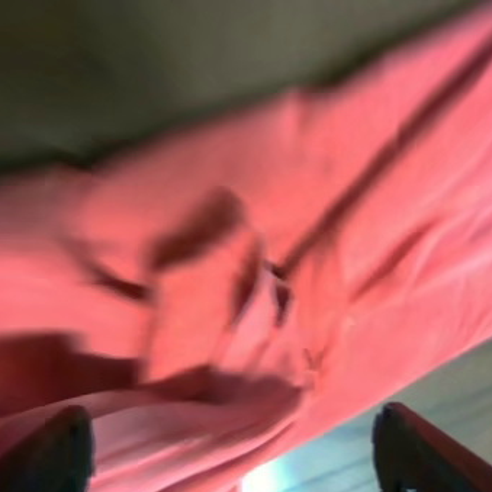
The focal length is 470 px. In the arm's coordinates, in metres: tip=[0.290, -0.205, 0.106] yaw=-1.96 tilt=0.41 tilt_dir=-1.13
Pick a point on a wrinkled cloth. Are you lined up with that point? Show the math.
Wrinkled cloth: at (170, 290)
Where the gripper would land: (157, 301)
Offset right in the picture ≈ 0.006 m
Offset up in the picture ≈ 0.005 m
Picture right, in the arm's axes = (cos(yaw), sin(yaw)) = (cos(-1.96), sin(-1.96)) = (-0.379, -0.925)
Picture up, in the arm's axes = (-sin(yaw), cos(yaw)) = (0.925, -0.379)
Move = offset right × picture right + offset up × picture up = 0.006 × (-0.379, -0.925) + 0.005 × (0.925, -0.379) = (0.002, -0.007) m
Target = tip + move = (0.290, -0.205) + (0.002, -0.007) = (0.292, -0.212) m
Length of the move = √(0.002² + (-0.007)²) = 0.007 m
Lined up (within 0.02 m)? 0.007 < 0.02, so yes
